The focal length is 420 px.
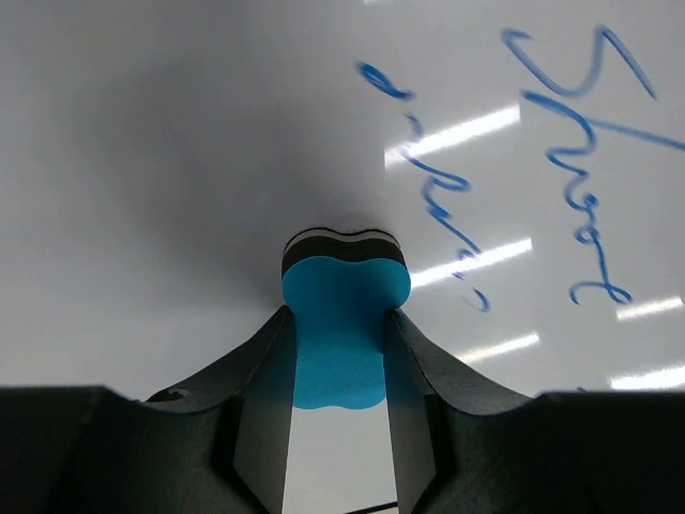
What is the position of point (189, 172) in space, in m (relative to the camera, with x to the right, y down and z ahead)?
(-0.046, -0.027, 0.124)

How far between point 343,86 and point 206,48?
3.6 centimetres

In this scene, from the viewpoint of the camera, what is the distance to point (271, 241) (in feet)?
0.458

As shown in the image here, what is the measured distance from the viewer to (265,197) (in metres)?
0.130

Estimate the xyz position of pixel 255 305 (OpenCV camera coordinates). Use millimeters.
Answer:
(-33, 15, 155)

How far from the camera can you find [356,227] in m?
0.139

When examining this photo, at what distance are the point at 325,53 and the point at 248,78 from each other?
21 mm

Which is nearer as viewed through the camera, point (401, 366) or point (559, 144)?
point (401, 366)

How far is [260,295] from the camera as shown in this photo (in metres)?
0.152

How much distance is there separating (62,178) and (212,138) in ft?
0.158

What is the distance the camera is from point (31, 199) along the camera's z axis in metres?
0.128

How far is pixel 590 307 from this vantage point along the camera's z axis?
17.1 cm

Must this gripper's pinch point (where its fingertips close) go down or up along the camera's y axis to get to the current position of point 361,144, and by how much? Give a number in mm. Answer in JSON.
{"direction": "up", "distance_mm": 52}

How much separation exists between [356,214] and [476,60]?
0.056 m

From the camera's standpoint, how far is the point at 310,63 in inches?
4.31

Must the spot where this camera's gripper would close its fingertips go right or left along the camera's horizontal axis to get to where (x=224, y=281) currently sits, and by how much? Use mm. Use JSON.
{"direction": "left", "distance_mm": 41}

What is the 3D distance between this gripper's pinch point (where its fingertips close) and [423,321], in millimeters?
37

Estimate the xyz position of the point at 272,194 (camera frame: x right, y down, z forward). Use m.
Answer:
(-0.022, -0.021, 0.130)

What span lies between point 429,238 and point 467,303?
1.41 inches

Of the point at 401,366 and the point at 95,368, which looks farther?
the point at 95,368

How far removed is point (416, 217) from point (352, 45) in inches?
2.21

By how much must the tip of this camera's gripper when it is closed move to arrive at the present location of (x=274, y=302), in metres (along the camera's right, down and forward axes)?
(-0.024, -0.003, 0.005)

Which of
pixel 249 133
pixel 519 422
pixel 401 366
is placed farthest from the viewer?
pixel 249 133

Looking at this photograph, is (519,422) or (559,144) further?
(559,144)

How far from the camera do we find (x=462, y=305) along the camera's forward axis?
164mm

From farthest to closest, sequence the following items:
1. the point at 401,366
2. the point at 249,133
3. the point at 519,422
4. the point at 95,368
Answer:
the point at 95,368 → the point at 249,133 → the point at 401,366 → the point at 519,422

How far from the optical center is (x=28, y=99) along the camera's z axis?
0.366 ft
